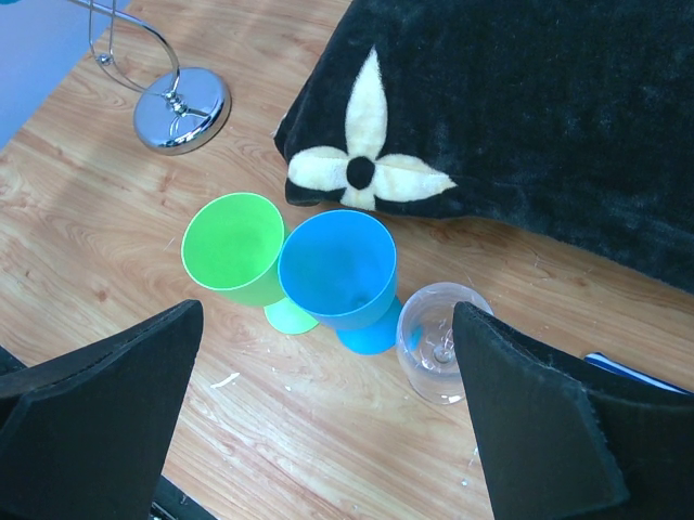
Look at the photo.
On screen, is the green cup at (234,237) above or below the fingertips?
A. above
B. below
A
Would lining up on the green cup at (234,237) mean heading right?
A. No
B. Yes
A
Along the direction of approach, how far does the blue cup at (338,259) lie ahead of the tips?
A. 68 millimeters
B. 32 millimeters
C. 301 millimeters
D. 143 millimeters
D
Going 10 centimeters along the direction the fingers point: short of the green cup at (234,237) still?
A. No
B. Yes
B
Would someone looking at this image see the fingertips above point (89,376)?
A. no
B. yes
B
